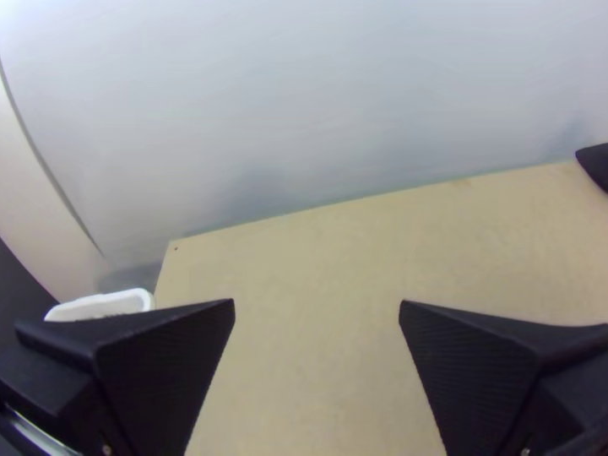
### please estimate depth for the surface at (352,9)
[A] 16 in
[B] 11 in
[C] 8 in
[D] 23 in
[A] 16 in

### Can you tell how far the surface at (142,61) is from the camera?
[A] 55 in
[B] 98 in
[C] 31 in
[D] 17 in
[D] 17 in

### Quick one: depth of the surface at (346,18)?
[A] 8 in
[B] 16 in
[B] 16 in

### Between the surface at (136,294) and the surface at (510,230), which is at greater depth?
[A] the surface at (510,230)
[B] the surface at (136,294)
[B] the surface at (136,294)

